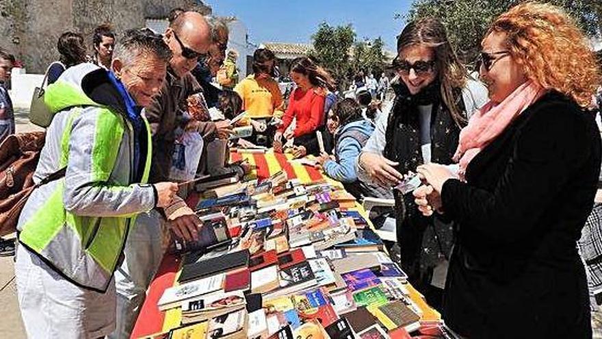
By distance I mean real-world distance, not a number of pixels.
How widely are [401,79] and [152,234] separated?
123 cm

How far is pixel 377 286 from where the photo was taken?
176cm

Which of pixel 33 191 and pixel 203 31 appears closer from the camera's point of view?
pixel 33 191

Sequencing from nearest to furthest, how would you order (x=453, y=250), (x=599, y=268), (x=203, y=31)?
(x=453, y=250) → (x=203, y=31) → (x=599, y=268)

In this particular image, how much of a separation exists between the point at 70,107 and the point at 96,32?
2.89 meters

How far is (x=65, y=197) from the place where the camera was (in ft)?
5.28

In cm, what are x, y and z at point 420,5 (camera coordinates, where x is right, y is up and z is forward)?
(430, 592, 1906)

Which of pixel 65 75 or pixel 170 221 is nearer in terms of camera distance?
pixel 65 75

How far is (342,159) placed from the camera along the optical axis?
3.53 meters

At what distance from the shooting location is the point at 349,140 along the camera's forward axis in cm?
356

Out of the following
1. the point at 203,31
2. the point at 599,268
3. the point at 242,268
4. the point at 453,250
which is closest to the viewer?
the point at 453,250

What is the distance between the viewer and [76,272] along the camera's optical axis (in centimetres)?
170

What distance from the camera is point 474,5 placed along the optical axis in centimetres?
1667

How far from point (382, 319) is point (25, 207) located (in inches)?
47.6

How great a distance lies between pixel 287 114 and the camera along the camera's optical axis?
5102mm

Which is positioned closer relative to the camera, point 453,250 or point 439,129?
point 453,250

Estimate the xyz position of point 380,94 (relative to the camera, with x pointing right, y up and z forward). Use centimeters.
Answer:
(264, 247, 1755)

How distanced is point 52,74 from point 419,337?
331 cm

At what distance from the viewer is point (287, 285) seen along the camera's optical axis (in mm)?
1709

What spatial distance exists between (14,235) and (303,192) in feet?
10.9

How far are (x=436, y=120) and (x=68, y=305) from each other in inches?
58.2

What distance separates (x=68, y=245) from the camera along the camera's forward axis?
1.68 m

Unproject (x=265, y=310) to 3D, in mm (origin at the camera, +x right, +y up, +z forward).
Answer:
(-106, -415, 1559)
